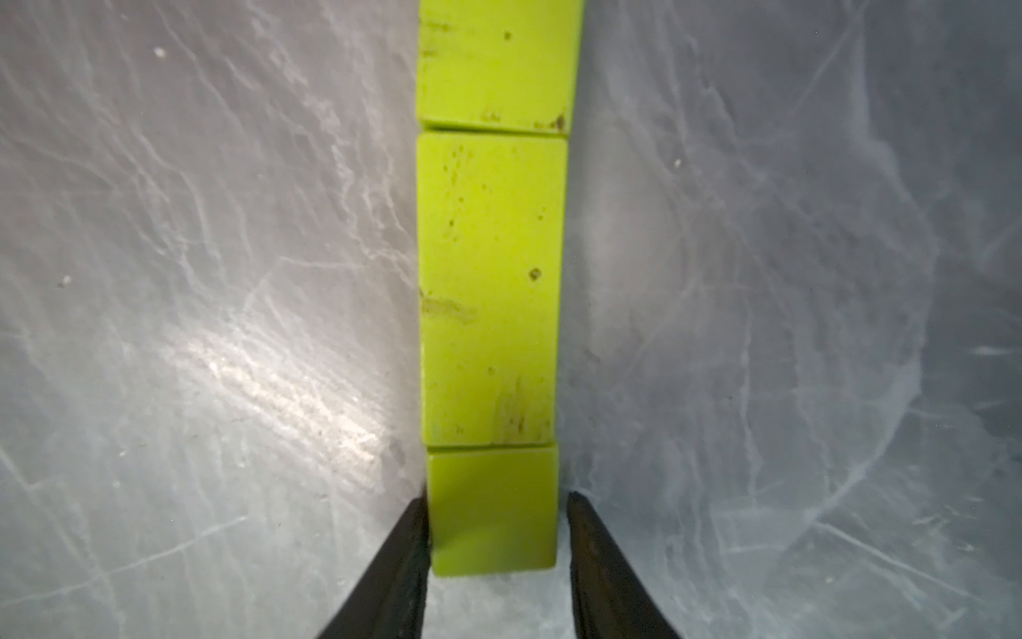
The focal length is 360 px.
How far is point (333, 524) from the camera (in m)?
0.097
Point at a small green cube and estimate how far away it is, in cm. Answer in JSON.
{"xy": [492, 515], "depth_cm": 8.3}
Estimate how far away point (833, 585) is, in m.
0.112
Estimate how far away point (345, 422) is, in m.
0.092
